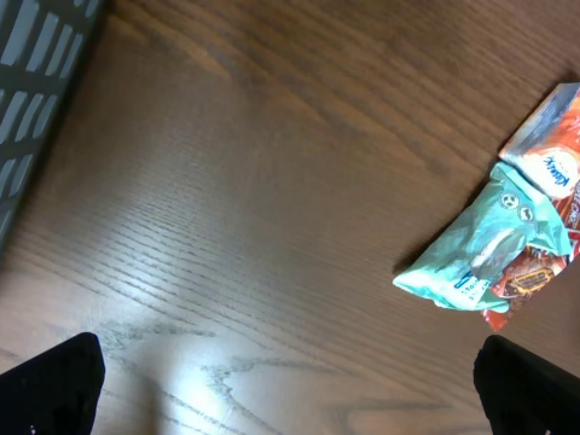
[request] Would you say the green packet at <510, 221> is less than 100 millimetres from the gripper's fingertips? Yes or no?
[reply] no
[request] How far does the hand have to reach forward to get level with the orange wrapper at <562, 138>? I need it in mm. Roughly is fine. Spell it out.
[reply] two hundred six millimetres
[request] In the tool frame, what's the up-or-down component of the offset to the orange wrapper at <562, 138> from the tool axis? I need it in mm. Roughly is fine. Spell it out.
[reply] up: one millimetre
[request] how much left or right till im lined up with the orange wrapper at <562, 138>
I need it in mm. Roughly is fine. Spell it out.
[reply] right: one hundred ninety-nine millimetres
